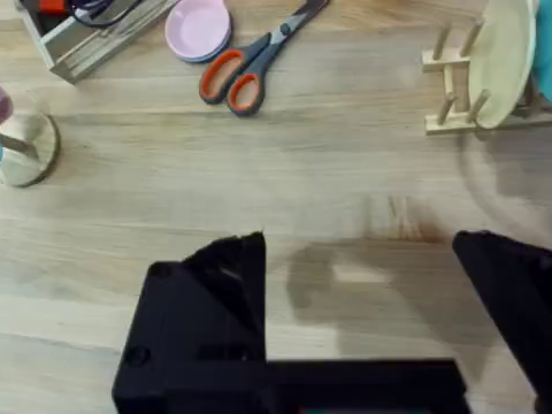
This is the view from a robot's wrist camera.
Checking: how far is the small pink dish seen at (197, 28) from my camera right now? Approx. 491 millimeters
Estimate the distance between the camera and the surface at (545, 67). Approx. 318 millimeters
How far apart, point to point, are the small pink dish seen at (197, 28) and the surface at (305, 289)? Approx. 324 millimeters
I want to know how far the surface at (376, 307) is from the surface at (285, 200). Approx. 141 millimeters
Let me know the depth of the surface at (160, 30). Approx. 515 millimeters
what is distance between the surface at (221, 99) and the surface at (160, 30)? Approx. 131 millimeters
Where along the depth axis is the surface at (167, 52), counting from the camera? Approx. 507 millimeters
